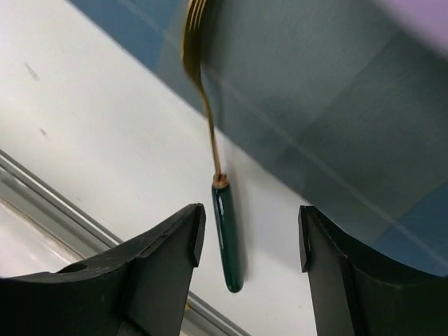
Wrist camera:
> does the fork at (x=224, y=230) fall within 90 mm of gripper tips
yes
